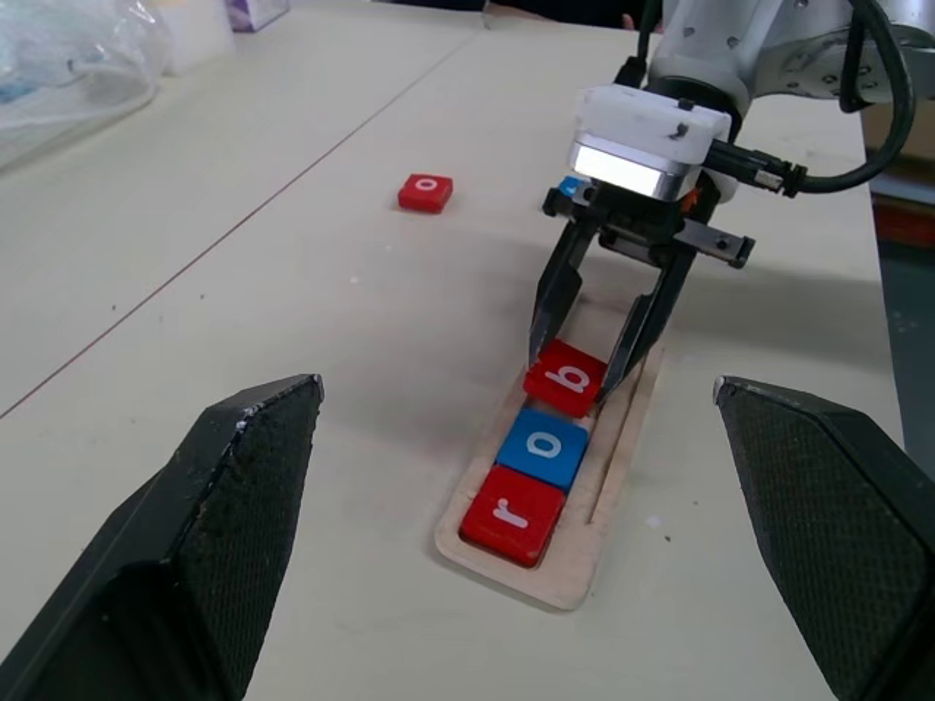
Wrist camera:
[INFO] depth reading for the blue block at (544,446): 9.3 inches.
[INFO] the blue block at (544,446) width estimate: 1.2 inches.
